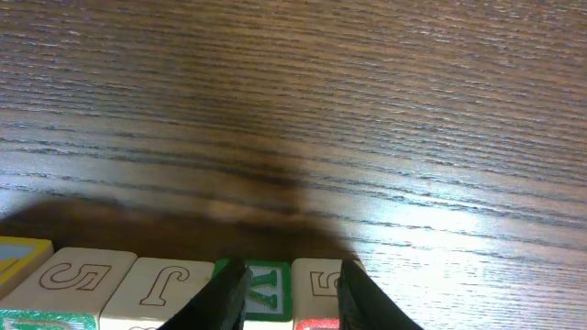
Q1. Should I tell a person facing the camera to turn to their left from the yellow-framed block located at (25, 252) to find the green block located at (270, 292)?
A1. Yes

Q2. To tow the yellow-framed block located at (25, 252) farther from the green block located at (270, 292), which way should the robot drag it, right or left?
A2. Left

